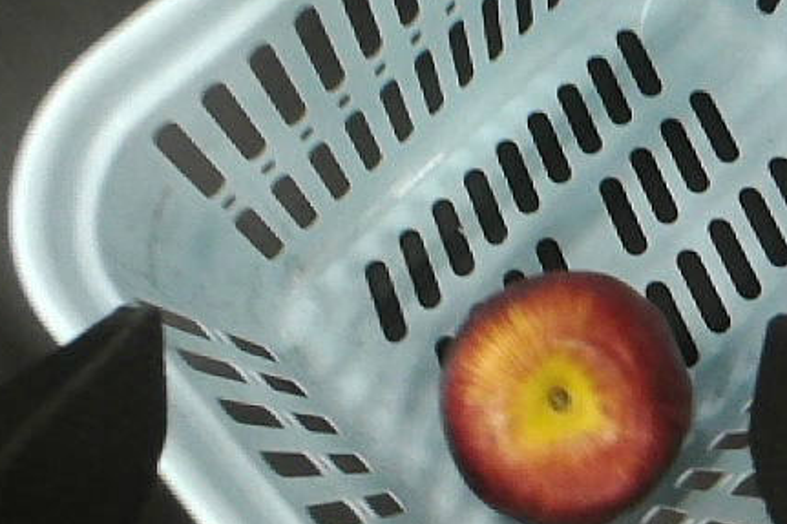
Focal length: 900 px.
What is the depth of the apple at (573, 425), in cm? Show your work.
True size ≈ 7.5 cm
Edges: (525, 280), (606, 522)
Apparent size = √((606 − 525)² + (522 − 280)²) = 255 px
Distance = focal length × true size / apparent size = 900 × 7.5 / 255 = 26.5 cm
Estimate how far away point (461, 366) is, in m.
0.285
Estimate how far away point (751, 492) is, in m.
0.252
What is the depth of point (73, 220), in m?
0.223
